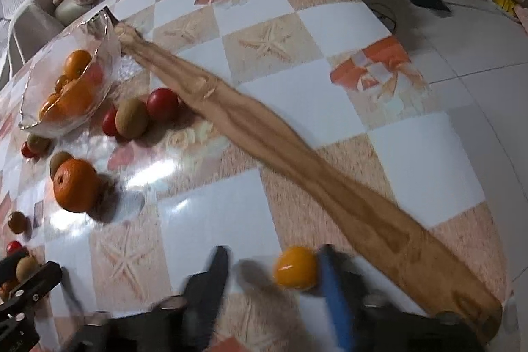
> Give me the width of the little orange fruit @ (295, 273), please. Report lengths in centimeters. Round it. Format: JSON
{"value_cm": 2}
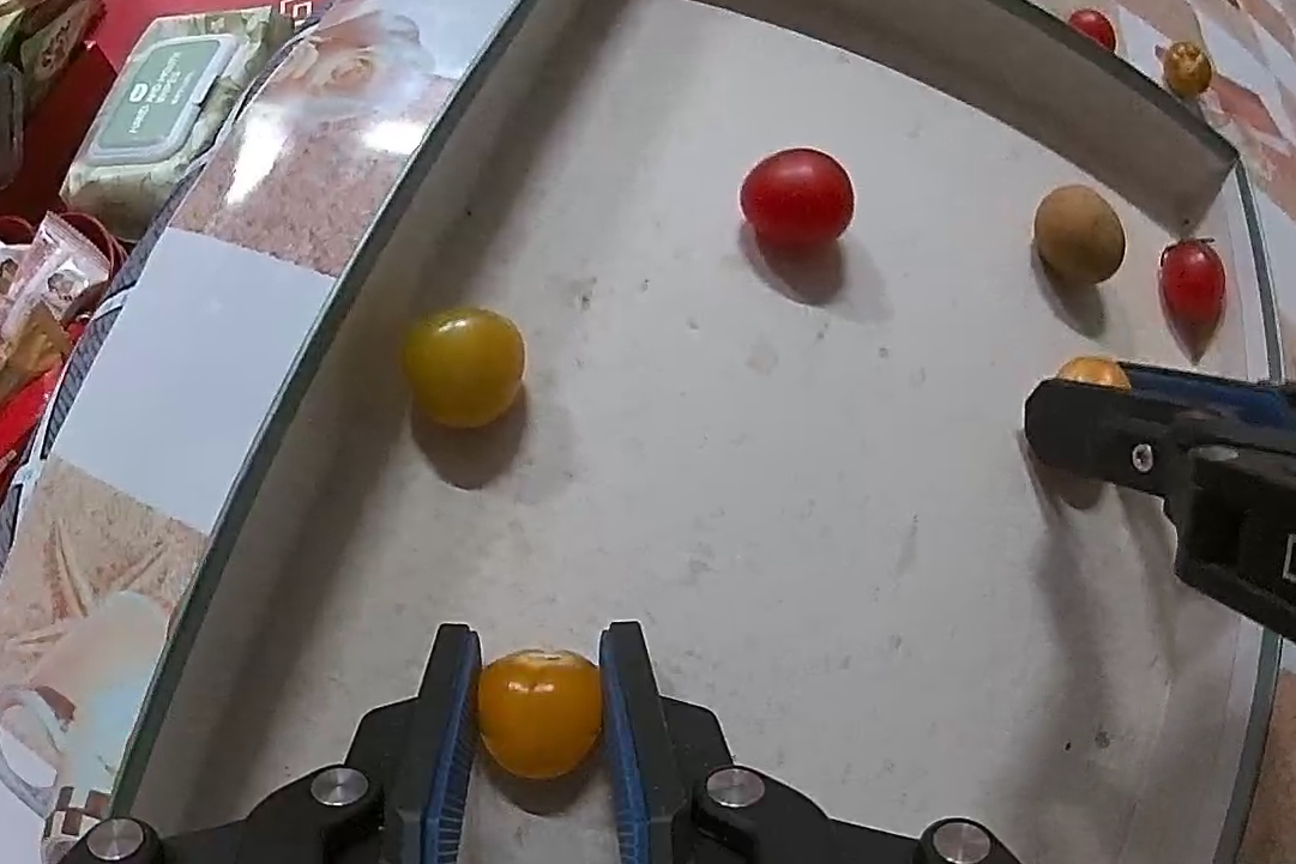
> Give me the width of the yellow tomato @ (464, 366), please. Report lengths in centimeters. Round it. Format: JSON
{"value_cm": 2}
